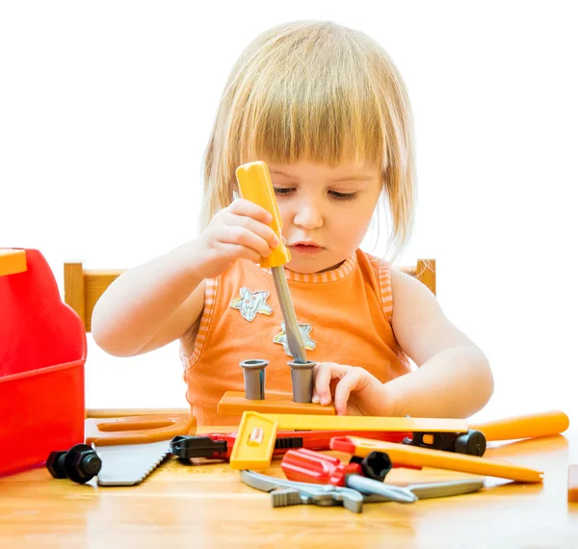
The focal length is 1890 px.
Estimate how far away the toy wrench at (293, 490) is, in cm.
122.5
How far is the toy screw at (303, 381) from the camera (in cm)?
140.0
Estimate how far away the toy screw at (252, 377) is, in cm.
139.1
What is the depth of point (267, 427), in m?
1.332
